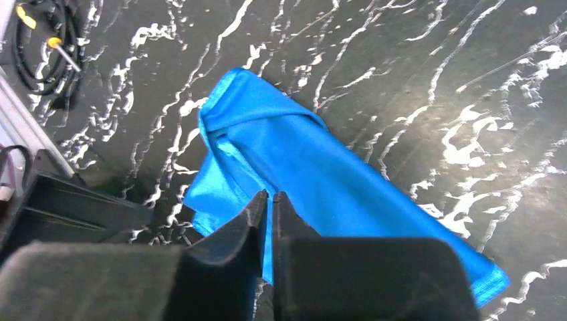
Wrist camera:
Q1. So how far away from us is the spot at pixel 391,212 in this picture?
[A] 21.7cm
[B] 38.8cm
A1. A

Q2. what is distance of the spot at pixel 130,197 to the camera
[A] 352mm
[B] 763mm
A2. A

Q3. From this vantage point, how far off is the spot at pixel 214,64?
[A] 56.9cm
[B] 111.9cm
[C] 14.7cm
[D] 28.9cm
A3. D

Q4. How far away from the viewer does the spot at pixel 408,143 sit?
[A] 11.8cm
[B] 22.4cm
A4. B

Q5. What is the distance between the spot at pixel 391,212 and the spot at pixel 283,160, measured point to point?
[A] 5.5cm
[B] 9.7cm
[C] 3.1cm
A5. B

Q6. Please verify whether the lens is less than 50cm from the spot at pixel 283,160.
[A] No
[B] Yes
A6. B

